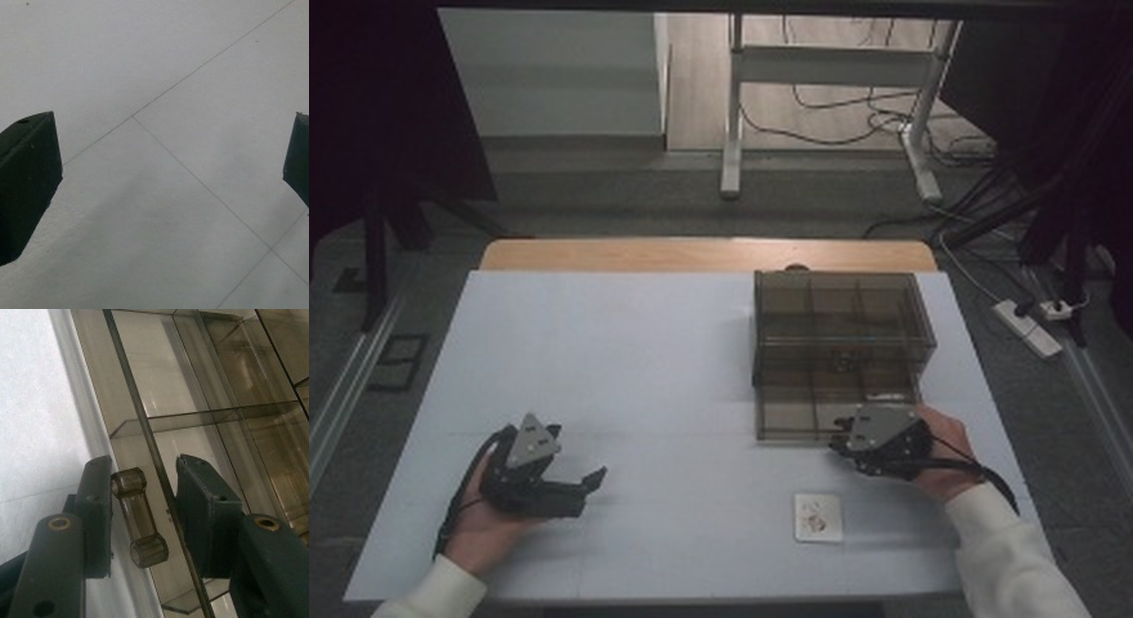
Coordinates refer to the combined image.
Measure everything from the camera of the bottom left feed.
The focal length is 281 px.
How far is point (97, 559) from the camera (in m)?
0.071
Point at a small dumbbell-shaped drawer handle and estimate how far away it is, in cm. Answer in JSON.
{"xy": [138, 516], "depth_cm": 9.0}
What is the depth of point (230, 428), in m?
0.162
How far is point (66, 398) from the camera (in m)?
0.127
